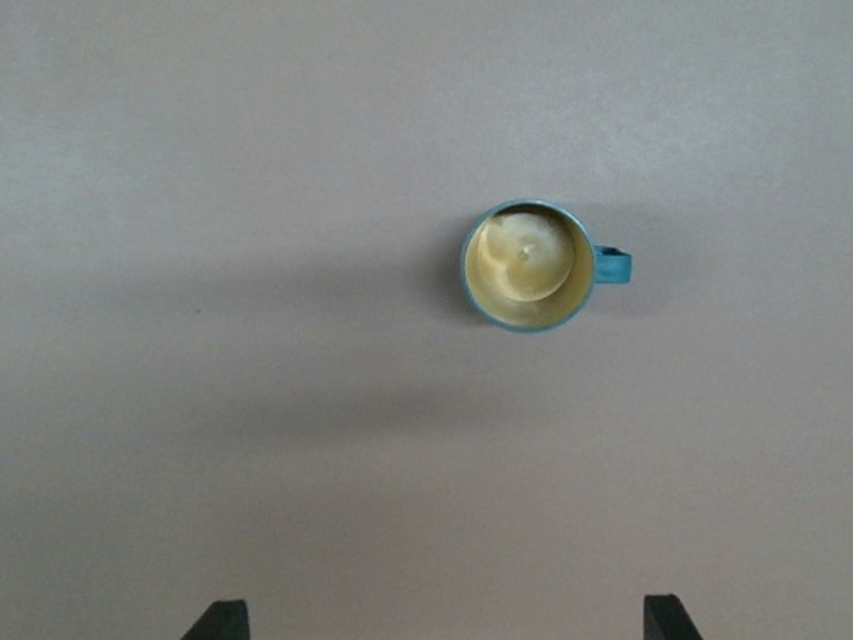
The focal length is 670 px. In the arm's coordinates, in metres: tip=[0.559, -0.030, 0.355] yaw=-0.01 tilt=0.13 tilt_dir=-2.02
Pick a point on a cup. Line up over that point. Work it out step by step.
Cup: pixel (530, 260)
Spot straight below the gripper: (500, 329)
Offset right in the image ≈ 0.023 m
Offset up in the image ≈ 0.053 m
Image right, in the arm's axes = (cos(yaw), sin(yaw)) = (cos(-0.01), sin(-0.01)) = (1.000, -0.010)
Image up, in the arm's axes = (-sin(yaw), cos(yaw)) = (0.010, 1.000)
Move = offset right × image right + offset up × image up = 0.023 × (1.000, -0.010) + 0.053 × (0.010, 1.000) = (0.024, 0.053) m
New position = tip + move = (0.559, -0.030) + (0.024, 0.053) = (0.583, 0.023) m
Length of the move = √(0.024² + 0.053²) = 0.058 m
Lined up to begin with (within 0.02 m)? 0.058 ≥ 0.02, so no
